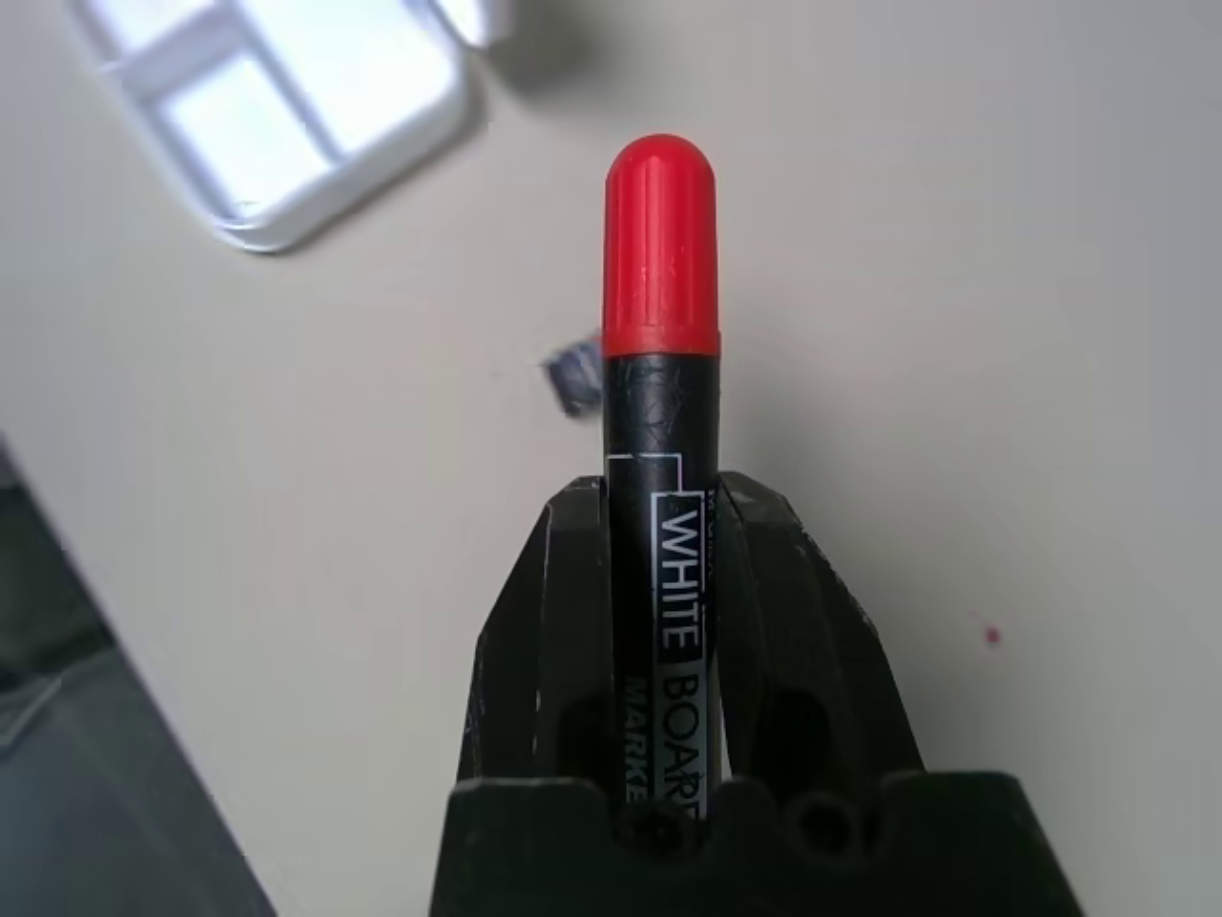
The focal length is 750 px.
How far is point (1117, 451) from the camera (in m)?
0.214
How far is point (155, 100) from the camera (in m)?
0.220
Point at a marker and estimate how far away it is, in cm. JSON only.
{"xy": [663, 249], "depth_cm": 10.9}
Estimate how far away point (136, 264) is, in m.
0.219
